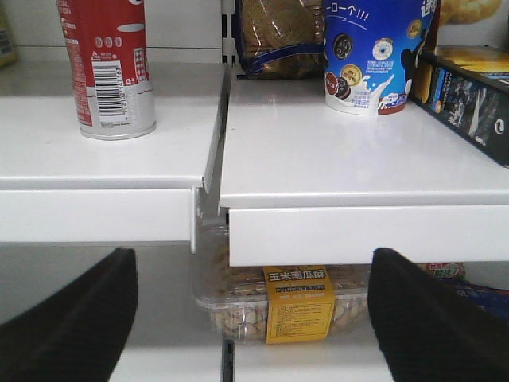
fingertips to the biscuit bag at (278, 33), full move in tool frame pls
0.030 m right, 0.063 m up and 0.334 m forward.
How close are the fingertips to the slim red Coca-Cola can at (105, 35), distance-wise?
Around 0.189 m, I'd say.
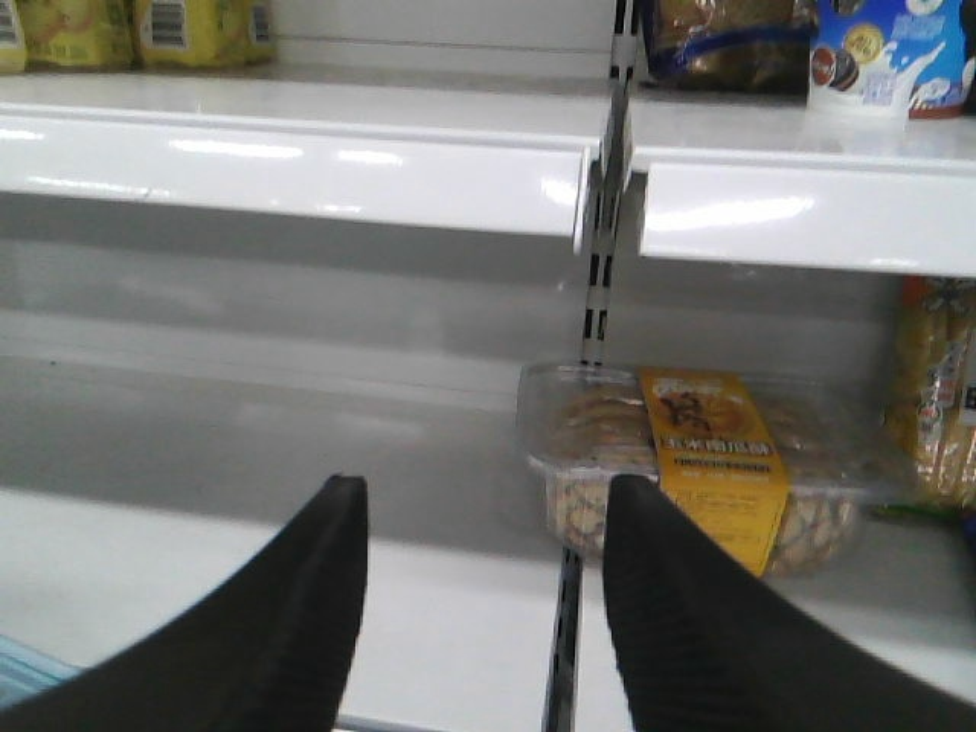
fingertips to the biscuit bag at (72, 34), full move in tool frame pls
0.231 m left, 0.078 m up and 0.368 m forward.
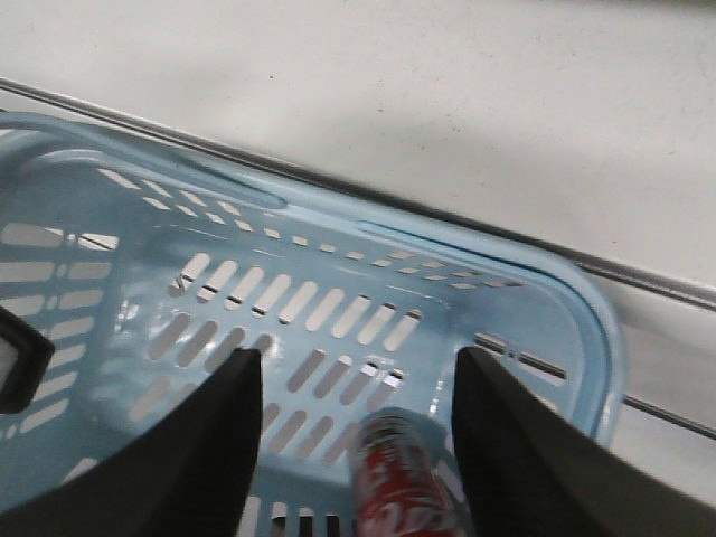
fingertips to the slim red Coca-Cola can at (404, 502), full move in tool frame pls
0.027 m right, 0.161 m down and 0.125 m forward.
